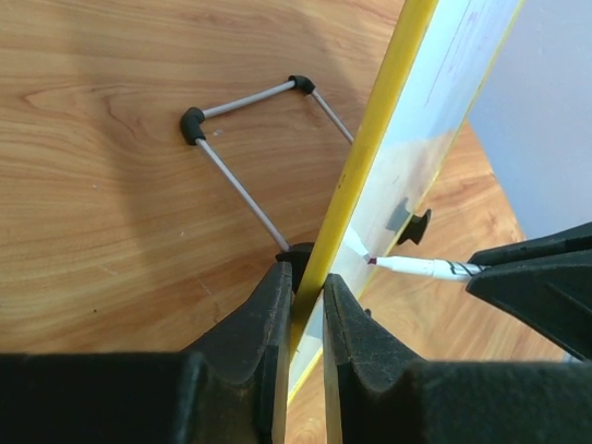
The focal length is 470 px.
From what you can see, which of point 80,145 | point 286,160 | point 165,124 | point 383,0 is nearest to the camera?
point 80,145

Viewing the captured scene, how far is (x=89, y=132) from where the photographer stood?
0.233 meters

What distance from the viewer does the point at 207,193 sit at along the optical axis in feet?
0.894

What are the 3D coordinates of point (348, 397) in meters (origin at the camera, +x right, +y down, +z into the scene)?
(0.007, 0.023, 0.060)

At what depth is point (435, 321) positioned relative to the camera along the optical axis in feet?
1.323

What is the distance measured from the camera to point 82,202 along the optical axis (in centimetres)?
21.6

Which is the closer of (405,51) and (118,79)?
(405,51)

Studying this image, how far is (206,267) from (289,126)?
0.492 feet

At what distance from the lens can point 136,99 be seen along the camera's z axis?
10.31 inches

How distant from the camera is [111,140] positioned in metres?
0.240

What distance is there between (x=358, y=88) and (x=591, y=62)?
1.365ft

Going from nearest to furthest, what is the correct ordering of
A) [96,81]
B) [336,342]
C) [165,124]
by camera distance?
1. [336,342]
2. [96,81]
3. [165,124]

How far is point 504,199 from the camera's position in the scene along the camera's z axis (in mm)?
684

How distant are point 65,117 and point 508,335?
475 millimetres

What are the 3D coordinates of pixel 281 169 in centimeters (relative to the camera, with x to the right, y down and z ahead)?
(-1.0, -3.7, 33.1)

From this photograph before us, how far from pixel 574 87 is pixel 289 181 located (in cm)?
56.3

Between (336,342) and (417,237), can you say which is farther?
(417,237)

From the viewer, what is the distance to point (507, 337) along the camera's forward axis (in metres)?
0.501

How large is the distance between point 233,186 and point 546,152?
608 mm

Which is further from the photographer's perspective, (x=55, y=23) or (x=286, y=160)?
(x=286, y=160)

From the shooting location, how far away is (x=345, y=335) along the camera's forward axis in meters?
0.092

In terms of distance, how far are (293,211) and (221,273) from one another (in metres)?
0.084

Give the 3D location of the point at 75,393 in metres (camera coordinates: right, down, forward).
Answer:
(-0.015, 0.012, 0.033)
